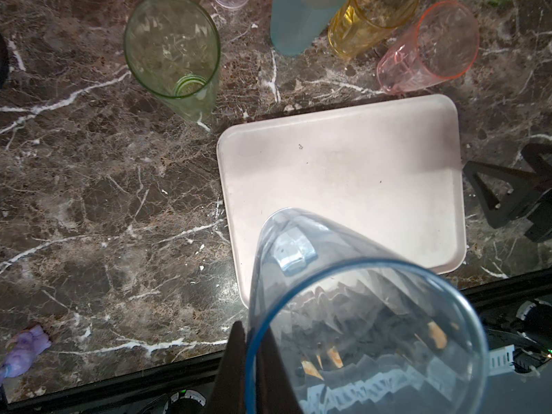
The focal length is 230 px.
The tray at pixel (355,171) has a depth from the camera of 0.382 meters.
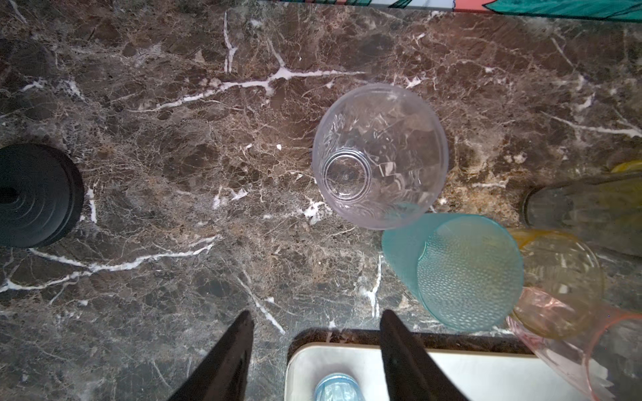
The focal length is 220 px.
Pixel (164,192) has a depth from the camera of 0.272 meters.
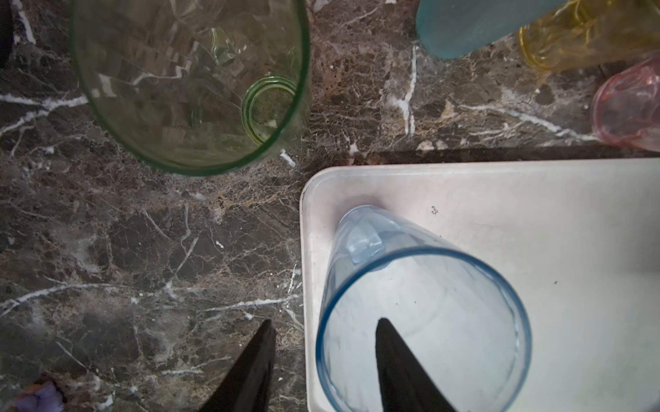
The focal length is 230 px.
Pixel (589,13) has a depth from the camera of 0.140 meters.
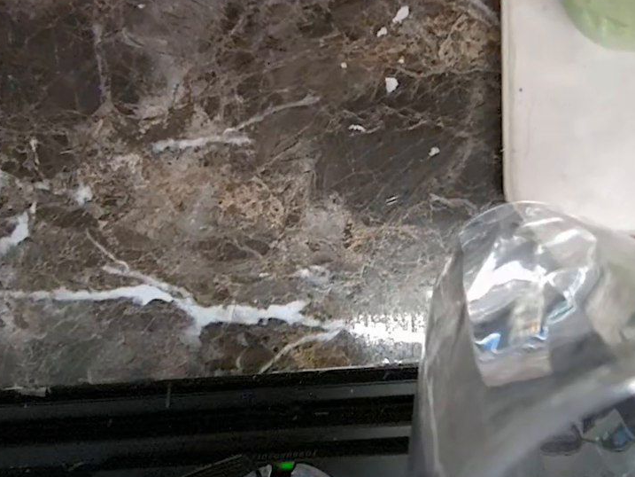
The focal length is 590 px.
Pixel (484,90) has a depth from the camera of 0.270 meters.
